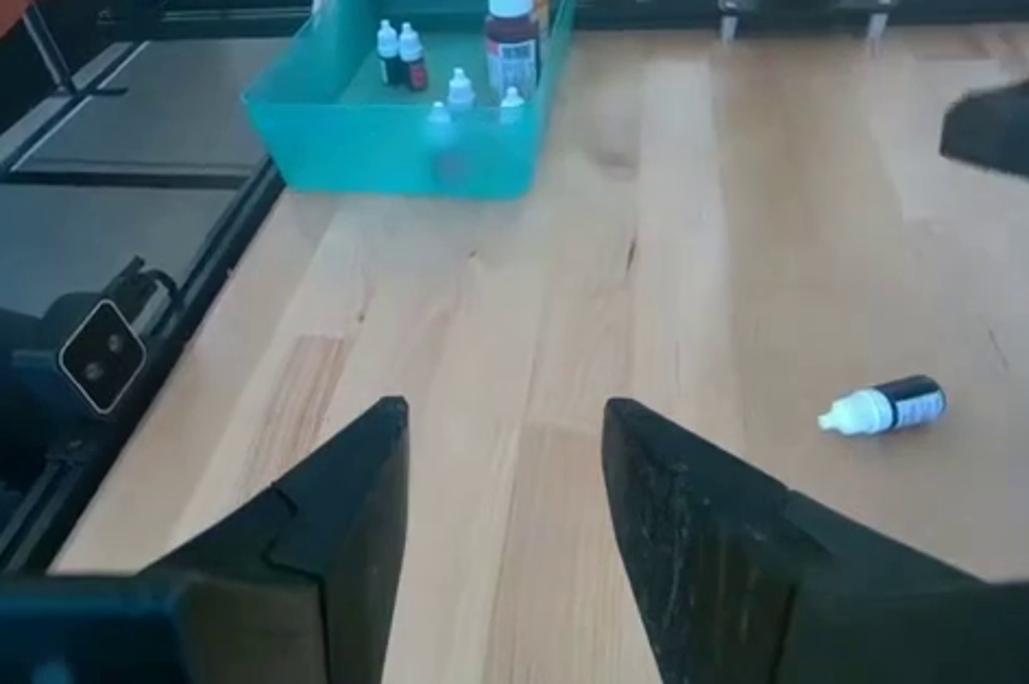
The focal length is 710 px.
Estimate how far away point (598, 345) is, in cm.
34.7
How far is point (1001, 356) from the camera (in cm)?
31.5
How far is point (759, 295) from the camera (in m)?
0.358
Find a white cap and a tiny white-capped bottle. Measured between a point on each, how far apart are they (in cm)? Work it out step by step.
White cap: at (413, 49), depth ≈ 53.3 cm
Tiny white-capped bottle: at (908, 401), depth ≈ 28.5 cm
Difference in the image plane ≈ 31.9 cm
Depth difference = 53.3 - 28.5 = 24.8 cm
Straight-line distance = √(difference in the image plane² + depth difference²) = √(31.9² + 24.8²) = 40.4 cm
